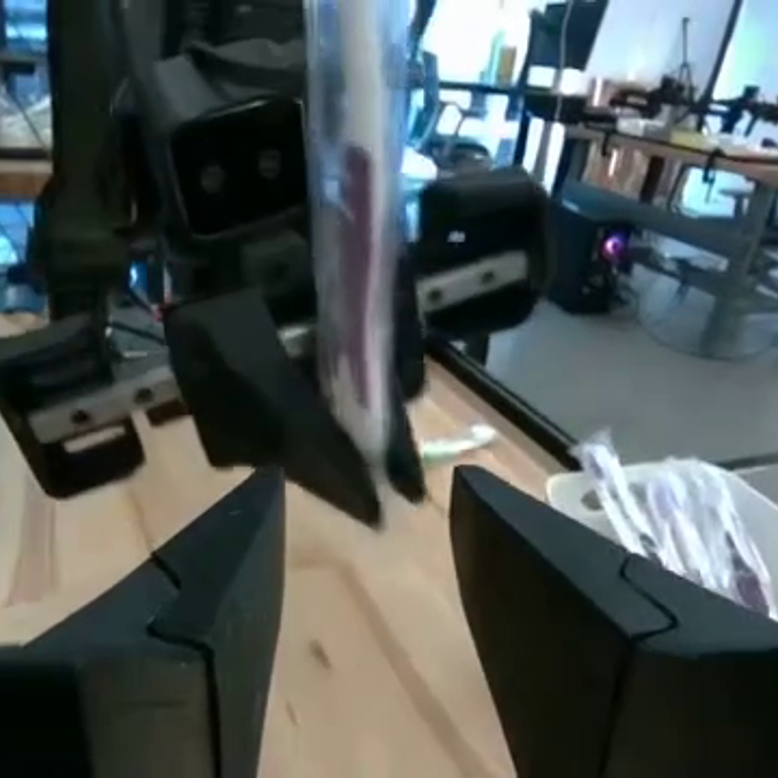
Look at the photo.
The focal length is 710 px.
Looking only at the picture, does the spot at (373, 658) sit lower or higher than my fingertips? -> In the picture, the spot at (373, 658) appears lower than the fingertips.
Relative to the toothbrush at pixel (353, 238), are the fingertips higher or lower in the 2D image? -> The fingertips are lower in the 2D image.
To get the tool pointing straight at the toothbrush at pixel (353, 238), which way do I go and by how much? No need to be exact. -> 0 centimeters to the left and 3 centimeters up should do it.
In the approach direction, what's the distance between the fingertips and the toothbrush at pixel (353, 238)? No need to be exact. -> 4 centimeters.
